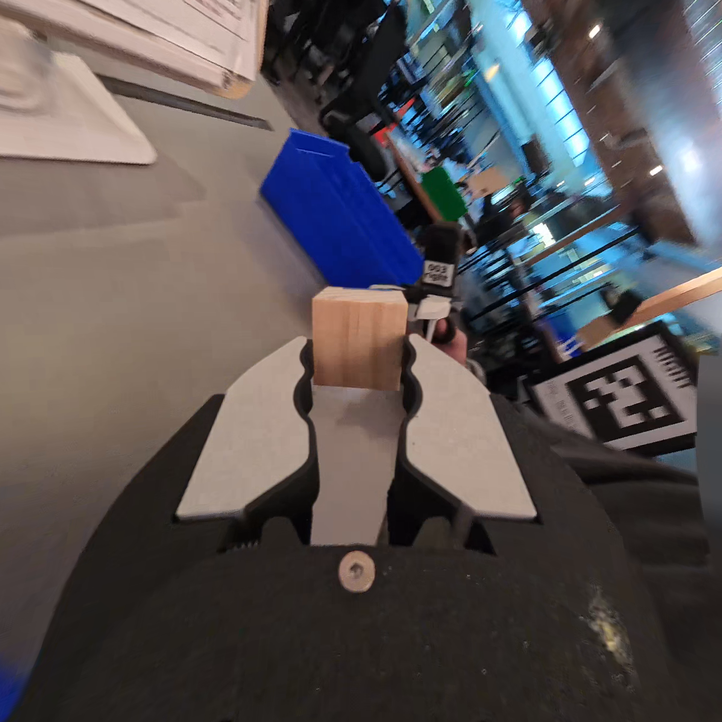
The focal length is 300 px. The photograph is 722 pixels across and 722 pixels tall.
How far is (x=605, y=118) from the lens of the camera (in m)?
4.40

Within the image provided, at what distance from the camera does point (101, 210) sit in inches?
10.84

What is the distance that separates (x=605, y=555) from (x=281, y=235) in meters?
0.51

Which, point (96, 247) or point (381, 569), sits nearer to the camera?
point (381, 569)

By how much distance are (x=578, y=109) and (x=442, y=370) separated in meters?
7.03

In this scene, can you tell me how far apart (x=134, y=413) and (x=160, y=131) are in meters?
0.37

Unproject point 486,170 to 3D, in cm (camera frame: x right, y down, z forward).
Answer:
(97.8, -149.0, 237.0)

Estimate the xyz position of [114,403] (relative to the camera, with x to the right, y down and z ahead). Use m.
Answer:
(-0.179, 0.031, 0.220)

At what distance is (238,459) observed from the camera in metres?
0.07

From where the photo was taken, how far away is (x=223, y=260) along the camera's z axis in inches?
14.13

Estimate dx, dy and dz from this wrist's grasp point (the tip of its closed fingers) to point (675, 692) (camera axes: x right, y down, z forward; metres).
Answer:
(0.044, 0.054, -0.102)

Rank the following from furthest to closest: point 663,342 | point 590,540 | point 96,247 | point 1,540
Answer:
point 663,342 → point 96,247 → point 1,540 → point 590,540

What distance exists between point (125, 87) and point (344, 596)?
560 millimetres

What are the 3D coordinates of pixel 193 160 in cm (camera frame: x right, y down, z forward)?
(-21.9, -26.1, 39.5)

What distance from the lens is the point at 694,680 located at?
25.2 cm

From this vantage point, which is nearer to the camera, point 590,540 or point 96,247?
point 590,540

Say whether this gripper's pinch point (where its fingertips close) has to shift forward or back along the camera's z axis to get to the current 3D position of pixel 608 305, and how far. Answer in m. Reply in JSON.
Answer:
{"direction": "forward", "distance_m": 2.421}

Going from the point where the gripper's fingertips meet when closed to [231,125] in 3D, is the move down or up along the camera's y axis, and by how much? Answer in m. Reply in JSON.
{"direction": "up", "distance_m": 0.380}

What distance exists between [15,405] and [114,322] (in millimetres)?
83

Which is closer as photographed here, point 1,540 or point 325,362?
point 325,362

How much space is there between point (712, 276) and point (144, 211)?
484.0 cm

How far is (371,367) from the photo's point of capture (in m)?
0.13

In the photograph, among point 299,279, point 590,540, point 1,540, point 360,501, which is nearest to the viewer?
point 590,540

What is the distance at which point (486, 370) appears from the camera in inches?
134.96

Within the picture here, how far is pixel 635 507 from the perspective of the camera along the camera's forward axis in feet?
1.28

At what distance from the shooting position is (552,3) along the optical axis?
172.41 inches

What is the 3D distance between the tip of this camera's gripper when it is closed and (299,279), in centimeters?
34.5
